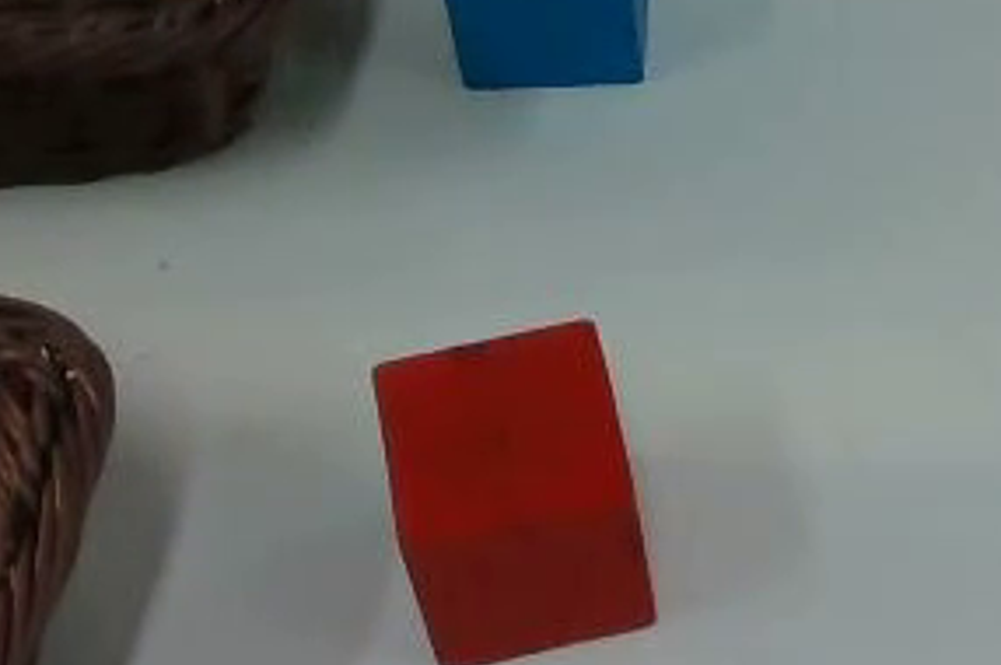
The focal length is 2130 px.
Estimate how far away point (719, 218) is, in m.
0.54
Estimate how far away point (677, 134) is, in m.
0.56
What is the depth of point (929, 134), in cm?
55.2
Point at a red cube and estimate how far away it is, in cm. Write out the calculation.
Pixel: (509, 456)
Edge pixels: (480, 346), (545, 646)
Apparent span = √((545 − 480)² + (646 − 346)²) = 307 px
True span ≈ 6.6 cm
Depth = focal length × true span / apparent span = 2130 × 6.6 / 307 = 45.8 cm
